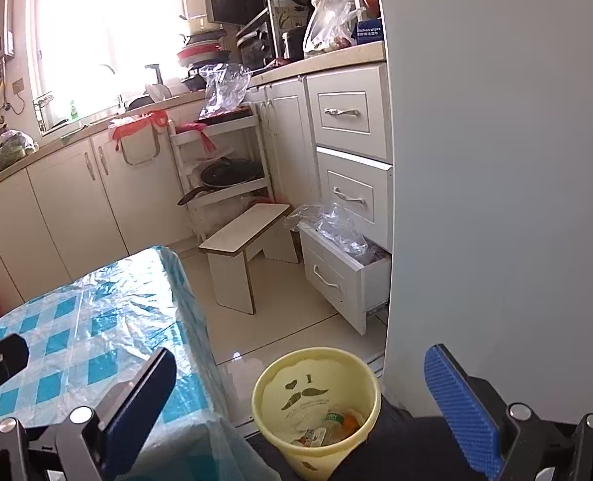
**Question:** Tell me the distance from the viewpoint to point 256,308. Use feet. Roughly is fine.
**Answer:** It's roughly 4 feet from the lens.

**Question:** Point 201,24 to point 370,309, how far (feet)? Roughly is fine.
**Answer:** Roughly 6 feet in a straight line.

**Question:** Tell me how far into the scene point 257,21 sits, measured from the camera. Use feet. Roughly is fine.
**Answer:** Roughly 4 feet.

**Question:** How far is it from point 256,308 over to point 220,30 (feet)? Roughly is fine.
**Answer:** Looks like 5 feet.

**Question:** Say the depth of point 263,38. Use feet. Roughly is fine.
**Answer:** Maybe 4 feet.

